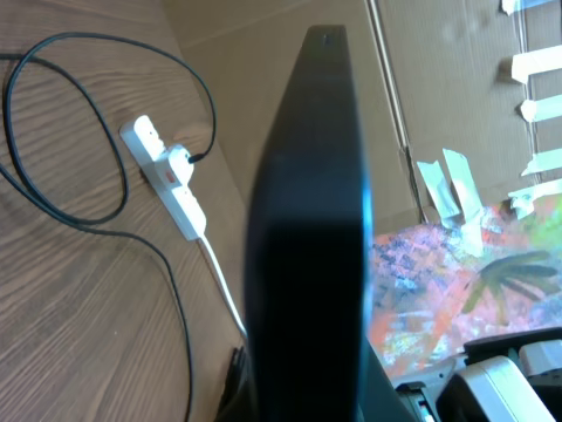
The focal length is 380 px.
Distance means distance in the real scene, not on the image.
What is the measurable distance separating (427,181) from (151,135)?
702mm

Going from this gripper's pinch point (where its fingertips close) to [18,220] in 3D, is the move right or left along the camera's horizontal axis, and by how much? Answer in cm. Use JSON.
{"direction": "left", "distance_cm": 23.0}

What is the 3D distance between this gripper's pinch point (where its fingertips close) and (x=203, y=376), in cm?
52.3

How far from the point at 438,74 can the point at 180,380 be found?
32.37 inches

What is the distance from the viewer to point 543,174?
94.7 cm

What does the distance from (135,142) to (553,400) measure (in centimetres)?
53.3

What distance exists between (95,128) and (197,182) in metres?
0.28

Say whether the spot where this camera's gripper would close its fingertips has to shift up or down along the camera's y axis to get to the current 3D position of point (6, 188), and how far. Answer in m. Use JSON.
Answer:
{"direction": "up", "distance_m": 0.054}

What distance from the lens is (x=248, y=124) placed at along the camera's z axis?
94.9cm

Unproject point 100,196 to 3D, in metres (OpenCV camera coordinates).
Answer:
(-0.209, -0.017, 0.453)

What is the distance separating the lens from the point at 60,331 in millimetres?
346

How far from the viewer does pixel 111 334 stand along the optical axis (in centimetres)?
40.7

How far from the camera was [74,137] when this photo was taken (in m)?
0.44

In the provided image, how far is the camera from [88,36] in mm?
527

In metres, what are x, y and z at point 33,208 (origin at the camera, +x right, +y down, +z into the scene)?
(-0.225, -0.003, 0.357)

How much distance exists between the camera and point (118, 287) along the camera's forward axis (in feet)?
1.44

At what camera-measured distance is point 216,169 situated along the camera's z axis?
2.870ft

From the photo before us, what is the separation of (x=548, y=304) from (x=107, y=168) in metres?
1.24

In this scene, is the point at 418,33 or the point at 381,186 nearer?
the point at 418,33

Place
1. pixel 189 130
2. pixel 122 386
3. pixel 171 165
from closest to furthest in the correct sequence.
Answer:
pixel 122 386 → pixel 171 165 → pixel 189 130

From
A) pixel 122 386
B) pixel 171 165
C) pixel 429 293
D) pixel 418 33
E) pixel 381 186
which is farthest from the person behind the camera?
pixel 429 293

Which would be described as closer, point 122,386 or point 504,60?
point 122,386

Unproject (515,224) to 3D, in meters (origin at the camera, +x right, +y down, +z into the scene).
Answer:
(0.647, 0.037, 1.006)

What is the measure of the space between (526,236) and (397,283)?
1.245 feet

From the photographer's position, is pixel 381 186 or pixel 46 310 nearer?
pixel 46 310

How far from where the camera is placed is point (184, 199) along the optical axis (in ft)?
2.00

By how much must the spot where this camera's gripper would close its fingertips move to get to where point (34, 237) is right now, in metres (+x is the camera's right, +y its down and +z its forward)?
(-0.223, -0.011, 0.254)
